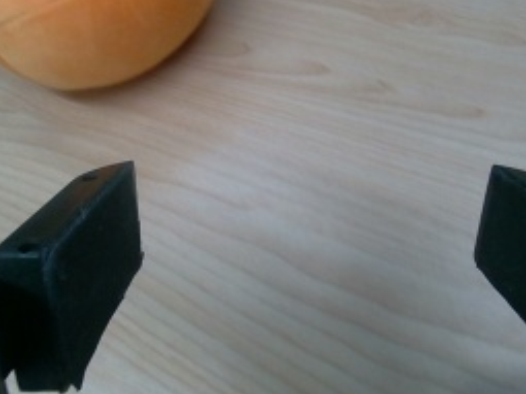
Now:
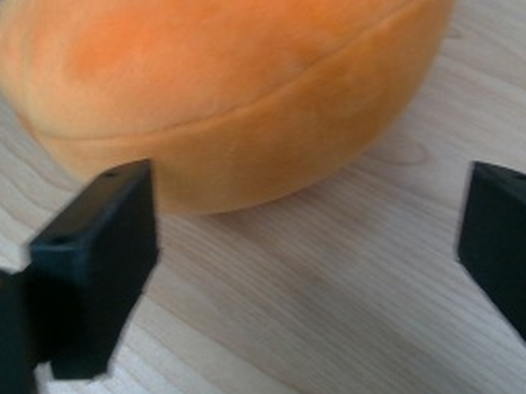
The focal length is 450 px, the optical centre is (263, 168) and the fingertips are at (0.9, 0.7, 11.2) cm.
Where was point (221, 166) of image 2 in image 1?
[85, 22]
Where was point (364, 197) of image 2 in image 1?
[208, 77]
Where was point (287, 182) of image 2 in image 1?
[130, 35]
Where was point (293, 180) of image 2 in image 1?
[138, 40]
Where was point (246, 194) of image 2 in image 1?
[108, 44]
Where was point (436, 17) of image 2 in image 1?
out of view
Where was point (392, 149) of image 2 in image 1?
[226, 49]
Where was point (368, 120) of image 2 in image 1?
out of view
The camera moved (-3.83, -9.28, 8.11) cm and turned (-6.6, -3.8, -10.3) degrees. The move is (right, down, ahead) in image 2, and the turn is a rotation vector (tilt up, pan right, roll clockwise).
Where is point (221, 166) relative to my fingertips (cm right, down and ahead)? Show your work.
In image 1: (85, 22)
Lens distortion: small
Corrected for the turn = (85, 22) rotated by (6.6, 3.8, 10.3) degrees = (145, -62)
Parallax in y = -62 - 166 = -228 px
Pixels from centre = -62 - 168 = -230 px
Depth = (focal length · move down - pixels from centre · move ahead) / parallax = (450 · (-9.28) - (-230) · 8.11) / (-228) = (-4176 - (-1865.3)) / (-228) = -2310.7 / (-228) = 10.1 cm
Right of the camera = (x - centre x) · depth / focal length = (221 - 263) · 10.1 / 450 = -0.9 cm
Down from the camera = (y - centre y) · depth / focal length = (166 - 168) · 10.1 / 450 = 0.0 cm
From the fingertips = (right, down, depth) - fingertips = (-0.9, 0.0, 10.1) - (0.9, 0.7, 11.2) = (-1.8, -0.7, -1.1) cm
Is that point where the fingertips would close? maybe
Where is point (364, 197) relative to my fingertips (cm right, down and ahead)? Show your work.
In image 1: (208, 77)
Lens distortion: small
Corrected for the turn = (208, 77) rotated by (6.6, 3.8, 10.3) degrees = (259, 16)
Parallax in y = 16 - 197 = -181 px
Pixels from centre = 16 - 168 = -152 px
Depth = (focal length · move down - pixels from centre · move ahead) / parallax = (450 · (-9.28) - (-152) · 8.11) / (-181) = (-4176 - (-1232.72)) / (-181) = -2943.28 / (-181) = 16.3 cm
Right of the camera = (x - centre x) · depth / focal length = (364 - 263) · 16.3 / 450 = 3.7 cm
Down from the camera = (y - centre y) · depth / focal length = (197 - 168) · 16.3 / 450 = 1.1 cm
From the fingertips = (right, down, depth) - fingertips = (3.7, 1.1, 16.3) - (0.9, 0.7, 11.2) = (2.8, 0.4, 5.1) cm
Is that point where the fingertips would close? no
